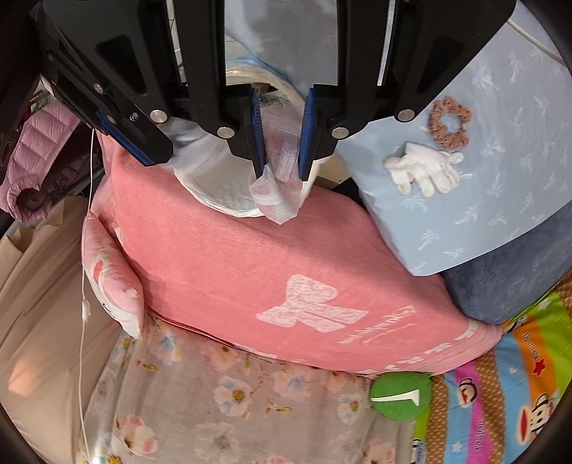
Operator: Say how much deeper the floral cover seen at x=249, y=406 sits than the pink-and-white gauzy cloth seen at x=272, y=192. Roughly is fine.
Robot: About 552 millimeters further away.
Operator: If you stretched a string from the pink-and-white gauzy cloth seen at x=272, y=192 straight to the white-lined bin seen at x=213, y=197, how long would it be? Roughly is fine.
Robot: It's about 294 millimeters.
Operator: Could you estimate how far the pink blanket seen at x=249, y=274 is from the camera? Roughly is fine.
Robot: It's roughly 463 millimeters from the lens.
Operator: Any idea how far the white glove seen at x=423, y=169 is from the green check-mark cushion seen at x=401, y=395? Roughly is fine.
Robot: Roughly 1124 millimeters.
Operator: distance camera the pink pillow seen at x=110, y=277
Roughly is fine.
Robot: The pink pillow seen at x=110, y=277 sits about 488 millimeters away.
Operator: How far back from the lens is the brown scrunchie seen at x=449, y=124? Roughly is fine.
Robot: It's 205 millimeters away.
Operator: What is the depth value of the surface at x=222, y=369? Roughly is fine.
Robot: Somewhere near 754 millimeters.
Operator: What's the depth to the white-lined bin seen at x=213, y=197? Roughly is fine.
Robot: Depth: 385 millimeters.
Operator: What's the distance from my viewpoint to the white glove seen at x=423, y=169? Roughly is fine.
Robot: 243 millimeters or so.
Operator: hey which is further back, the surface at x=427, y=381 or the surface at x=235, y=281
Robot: The surface at x=427, y=381, by depth.
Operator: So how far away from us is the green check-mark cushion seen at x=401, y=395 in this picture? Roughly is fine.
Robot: About 745 millimeters.
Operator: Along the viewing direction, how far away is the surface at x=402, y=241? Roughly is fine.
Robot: Around 365 millimeters.
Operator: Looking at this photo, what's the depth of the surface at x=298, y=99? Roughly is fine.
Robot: Approximately 231 millimeters.
